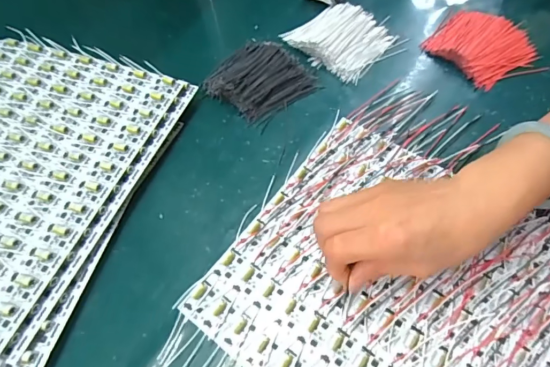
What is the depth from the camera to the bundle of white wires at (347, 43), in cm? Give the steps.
Edge pixels: (283, 33), (356, 84)
Real size parallel to the image plane ≈ 10.4 cm
Size in the image = √((356 − 283)² + (84 − 33)²) = 89 px
Focal length ≈ 420 px
Distance from the camera = focal length × real size / size in the image = 420 × 10.4 / 89 = 49.1 cm
